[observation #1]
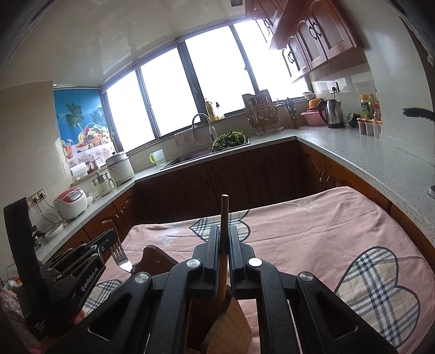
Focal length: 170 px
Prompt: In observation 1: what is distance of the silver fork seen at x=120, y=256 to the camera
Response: roughly 0.18m

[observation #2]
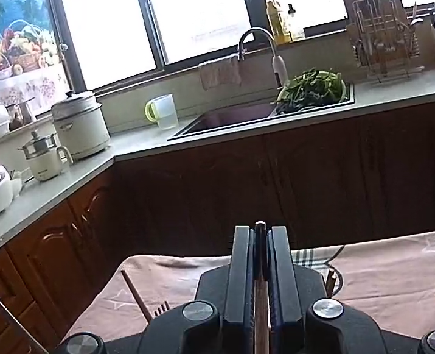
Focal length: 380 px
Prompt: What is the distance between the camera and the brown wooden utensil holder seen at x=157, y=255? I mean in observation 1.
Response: roughly 0.14m

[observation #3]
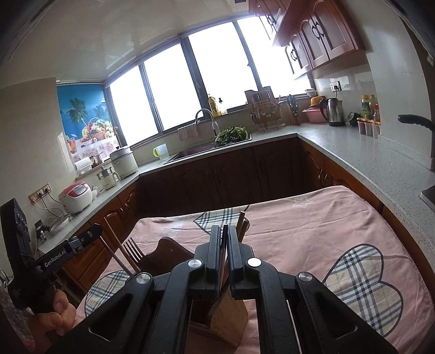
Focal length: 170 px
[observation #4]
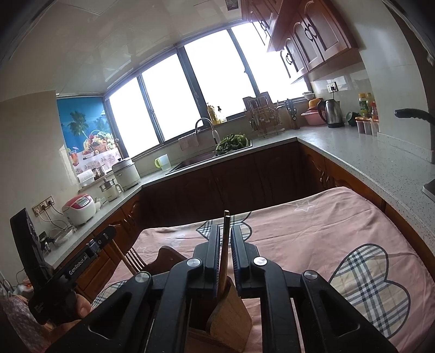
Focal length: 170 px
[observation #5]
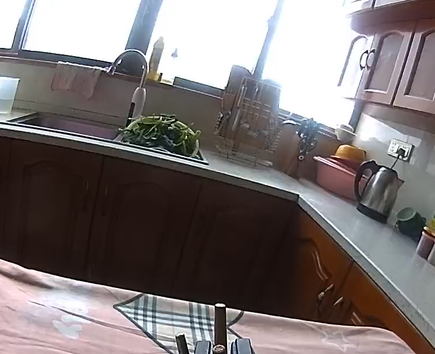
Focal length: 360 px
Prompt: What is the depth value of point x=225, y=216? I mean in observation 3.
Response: roughly 0.52m

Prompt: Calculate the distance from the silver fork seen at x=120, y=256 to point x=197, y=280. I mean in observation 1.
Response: roughly 0.17m

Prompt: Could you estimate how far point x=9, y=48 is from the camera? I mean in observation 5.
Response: roughly 1.69m

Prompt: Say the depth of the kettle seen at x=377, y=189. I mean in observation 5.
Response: roughly 1.40m

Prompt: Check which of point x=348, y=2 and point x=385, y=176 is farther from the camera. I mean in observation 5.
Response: point x=348, y=2

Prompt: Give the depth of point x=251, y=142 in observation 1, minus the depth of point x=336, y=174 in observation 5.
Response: -0.35m

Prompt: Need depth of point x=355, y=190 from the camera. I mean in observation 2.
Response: roughly 1.39m

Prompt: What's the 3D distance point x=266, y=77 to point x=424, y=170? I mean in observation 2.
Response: roughly 0.93m

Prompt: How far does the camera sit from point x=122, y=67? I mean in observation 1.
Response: roughly 1.60m

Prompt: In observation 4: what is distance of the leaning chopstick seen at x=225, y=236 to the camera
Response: roughly 0.12m

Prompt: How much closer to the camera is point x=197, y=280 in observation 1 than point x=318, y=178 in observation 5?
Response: 1.68m

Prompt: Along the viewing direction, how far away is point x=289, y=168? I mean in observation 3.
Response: roughly 1.22m

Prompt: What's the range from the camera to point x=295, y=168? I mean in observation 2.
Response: roughly 1.44m

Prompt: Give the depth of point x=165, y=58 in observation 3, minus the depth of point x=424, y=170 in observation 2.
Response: 0.36m

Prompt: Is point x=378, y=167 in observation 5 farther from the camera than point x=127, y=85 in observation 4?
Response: no

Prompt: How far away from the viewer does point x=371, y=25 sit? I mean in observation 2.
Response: roughly 1.44m

